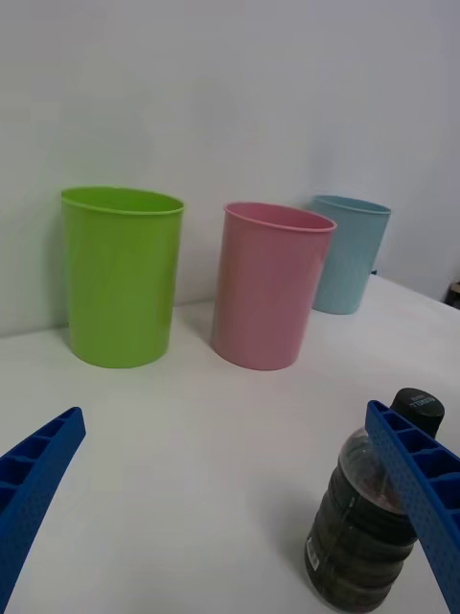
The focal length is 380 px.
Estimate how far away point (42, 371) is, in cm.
51.1
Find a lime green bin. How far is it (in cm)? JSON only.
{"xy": [122, 274], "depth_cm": 47.7}
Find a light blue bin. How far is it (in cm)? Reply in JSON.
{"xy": [348, 252], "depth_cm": 75.2}
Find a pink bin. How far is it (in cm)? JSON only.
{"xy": [269, 284], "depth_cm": 52.3}
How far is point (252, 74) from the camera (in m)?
0.63
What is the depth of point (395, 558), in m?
0.26
